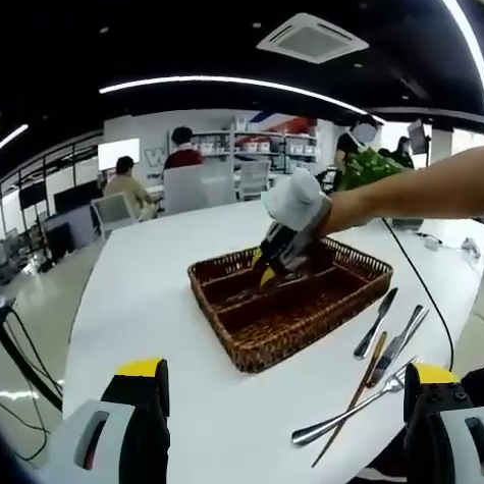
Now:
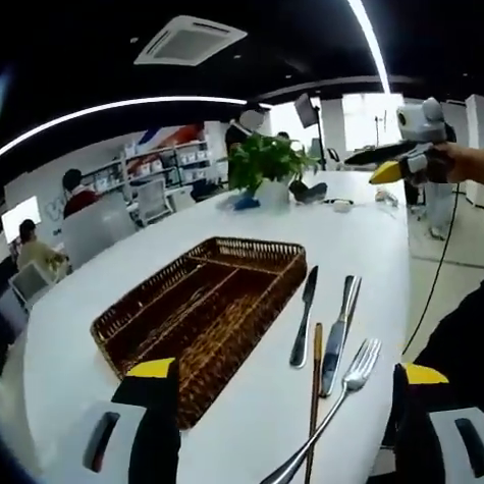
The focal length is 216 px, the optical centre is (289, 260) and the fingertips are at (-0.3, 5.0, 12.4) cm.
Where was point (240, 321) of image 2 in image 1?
[327, 309]
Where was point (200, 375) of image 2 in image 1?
[281, 337]
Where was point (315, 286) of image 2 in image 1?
[390, 304]
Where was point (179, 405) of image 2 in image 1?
[259, 352]
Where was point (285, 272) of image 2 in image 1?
[373, 283]
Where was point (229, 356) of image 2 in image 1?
[310, 331]
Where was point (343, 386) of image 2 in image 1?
[385, 384]
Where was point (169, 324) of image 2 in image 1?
[262, 290]
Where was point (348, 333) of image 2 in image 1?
[405, 347]
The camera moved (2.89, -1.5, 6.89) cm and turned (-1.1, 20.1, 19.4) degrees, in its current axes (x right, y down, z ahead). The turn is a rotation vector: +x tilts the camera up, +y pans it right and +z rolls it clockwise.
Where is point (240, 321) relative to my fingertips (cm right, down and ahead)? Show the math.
Same point in image 1: (327, 309)
Lens distortion: too large to triangulate
Depth ≈ 23.8 cm
Right of the camera ≈ -5.6 cm
Down from the camera ≈ 7.1 cm
From the fingertips = (right, down, depth) - fingertips = (-5.6, 7.1, 23.8) - (-0.3, 5.0, 12.4) = (-5.3, 2.1, 11.4) cm
Between the fingers? no
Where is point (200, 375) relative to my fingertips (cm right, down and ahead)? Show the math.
Same point in image 1: (281, 337)
Lens distortion: too large to triangulate
Depth ≈ 18.0 cm
Right of the camera ≈ -8.9 cm
Down from the camera ≈ 11.5 cm
From the fingertips = (right, down, depth) - fingertips = (-8.9, 11.5, 18.0) - (-0.3, 5.0, 12.4) = (-8.6, 6.5, 5.6) cm
Between the fingers? no
